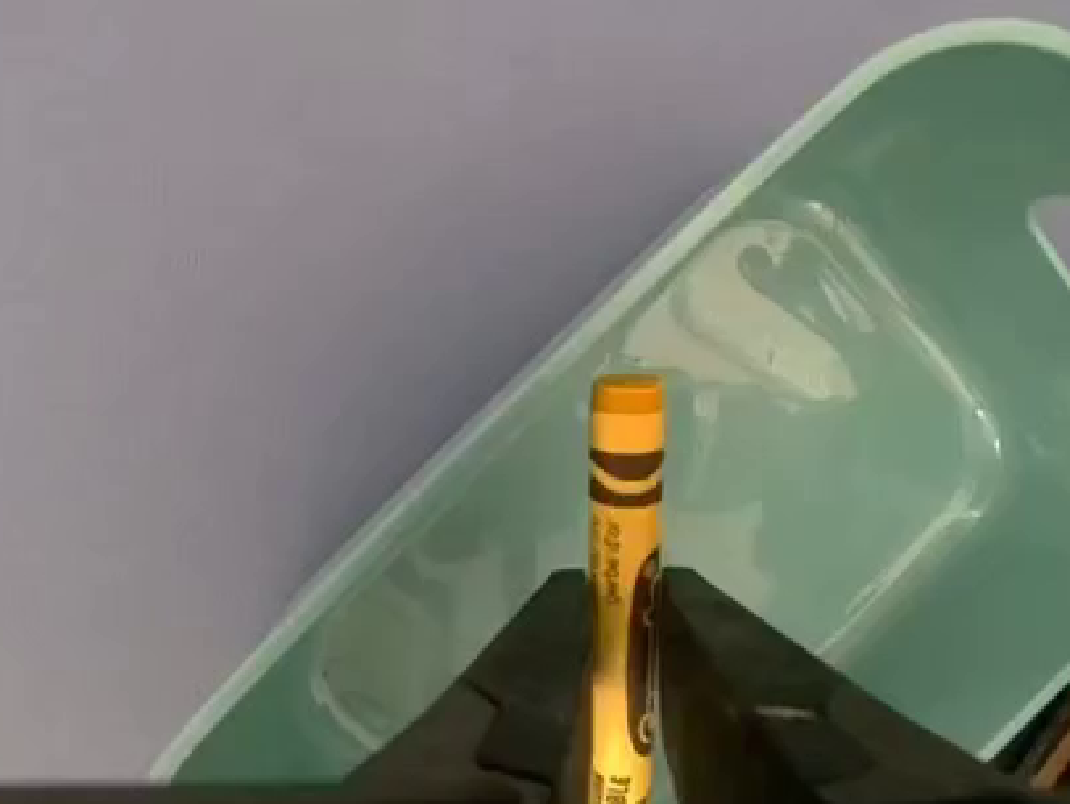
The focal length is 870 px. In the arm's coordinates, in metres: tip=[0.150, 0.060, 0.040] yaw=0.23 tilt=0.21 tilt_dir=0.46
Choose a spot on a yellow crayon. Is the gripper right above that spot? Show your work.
Yellow crayon: pixel (620, 628)
Going straight down, the gripper lands at: (557, 488)
Offset right in the picture ≈ -0.004 m
Offset up in the picture ≈ 0.003 m
Picture right, in the arm's axes = (cos(yaw), sin(yaw)) = (cos(0.23), sin(0.23)) = (0.974, 0.228)
Picture up, in the arm's axes = (-sin(yaw), cos(yaw)) = (-0.228, 0.974)
Move = offset right * picture right + offset up * picture up = -0.004 * (0.974, 0.228) + 0.003 * (-0.228, 0.974) = (-0.005, 0.002) m
Goal = tip + move = (0.150, 0.060) + (-0.005, 0.002) = (0.145, 0.062) m
Length of the move = sqrt((-0.005)^2 + 0.002^2) = 0.005 m
Lined up (within 0.02 m)? 0.005 < 0.02, so yes
